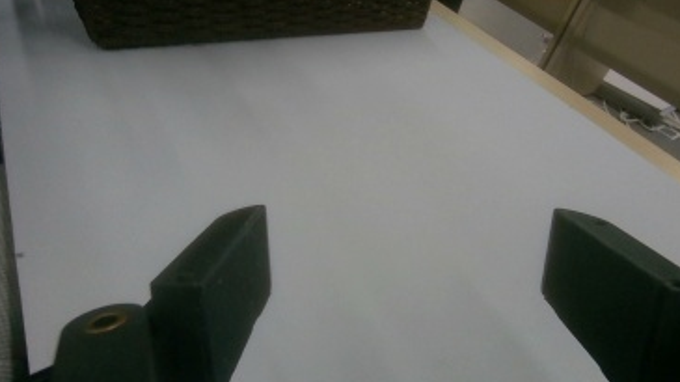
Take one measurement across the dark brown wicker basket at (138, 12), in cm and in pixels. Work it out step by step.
Physical size ~ 36.1 cm
Edge pixels: (79, 13), (425, 13)
Size in pixels = 425 - 79 = 346 px
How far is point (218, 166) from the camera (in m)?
0.27
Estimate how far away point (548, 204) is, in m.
0.32
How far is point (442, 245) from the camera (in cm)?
26.6
